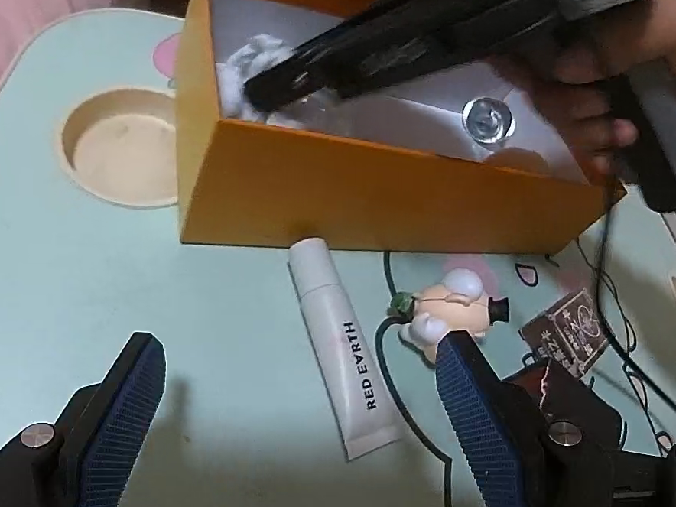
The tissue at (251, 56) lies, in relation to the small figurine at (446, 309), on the left side of it in the image.
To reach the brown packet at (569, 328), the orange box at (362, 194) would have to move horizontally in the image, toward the right.
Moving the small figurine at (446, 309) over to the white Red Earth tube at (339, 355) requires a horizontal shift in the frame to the left.
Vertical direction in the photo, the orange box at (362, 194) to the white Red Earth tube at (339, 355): down.
